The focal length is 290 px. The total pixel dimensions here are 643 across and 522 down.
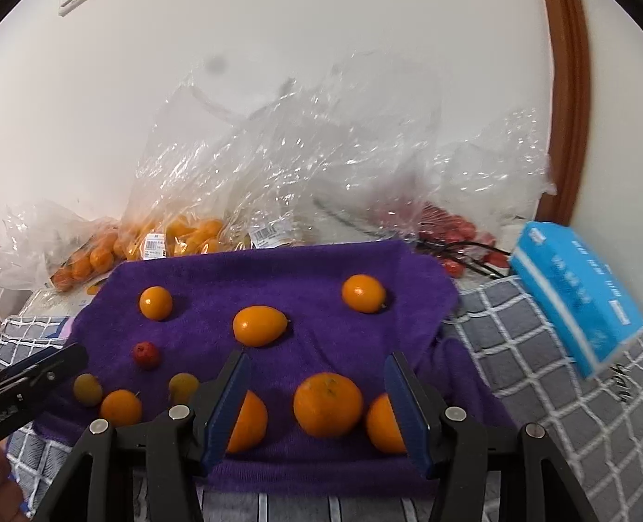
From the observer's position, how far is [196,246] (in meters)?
0.319

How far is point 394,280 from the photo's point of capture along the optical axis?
254mm

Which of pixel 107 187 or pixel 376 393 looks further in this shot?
pixel 107 187

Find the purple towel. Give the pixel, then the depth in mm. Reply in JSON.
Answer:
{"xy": [293, 271], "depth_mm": 278}

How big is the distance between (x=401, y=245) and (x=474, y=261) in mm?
89

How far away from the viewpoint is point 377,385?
0.598 ft

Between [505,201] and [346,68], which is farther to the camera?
[505,201]

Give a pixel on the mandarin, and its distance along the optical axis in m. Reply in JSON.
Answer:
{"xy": [328, 410], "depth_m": 0.144}

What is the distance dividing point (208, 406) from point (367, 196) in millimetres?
233

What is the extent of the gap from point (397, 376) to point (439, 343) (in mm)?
96

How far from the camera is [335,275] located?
0.276 m

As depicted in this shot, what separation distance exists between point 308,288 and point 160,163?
246 millimetres

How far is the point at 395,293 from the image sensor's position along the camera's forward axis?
248 millimetres

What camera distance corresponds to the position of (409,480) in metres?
0.108

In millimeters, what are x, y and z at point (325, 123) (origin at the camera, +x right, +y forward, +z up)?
(4, 231, 121)

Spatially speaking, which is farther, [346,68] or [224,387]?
[346,68]

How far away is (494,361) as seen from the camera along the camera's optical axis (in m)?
0.188

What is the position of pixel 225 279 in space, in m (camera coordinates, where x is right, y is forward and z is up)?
(-0.098, 0.280, -0.017)

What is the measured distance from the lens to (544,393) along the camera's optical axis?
0.147m
